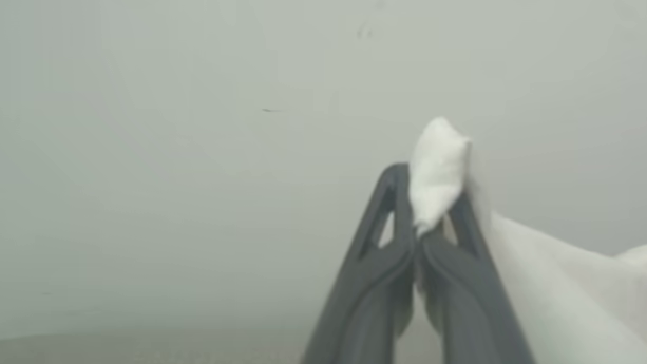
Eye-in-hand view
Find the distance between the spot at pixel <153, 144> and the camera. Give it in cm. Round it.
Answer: The depth is 64 cm.
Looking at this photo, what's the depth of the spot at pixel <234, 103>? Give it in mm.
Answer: Looks like 614 mm.
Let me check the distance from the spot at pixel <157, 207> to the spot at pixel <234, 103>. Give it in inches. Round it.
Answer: 6 in
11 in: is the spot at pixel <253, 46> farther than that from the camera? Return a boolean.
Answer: True
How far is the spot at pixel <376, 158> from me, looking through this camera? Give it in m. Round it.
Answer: Roughly 0.61 m.
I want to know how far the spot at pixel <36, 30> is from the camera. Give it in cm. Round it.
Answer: 61 cm from the camera.
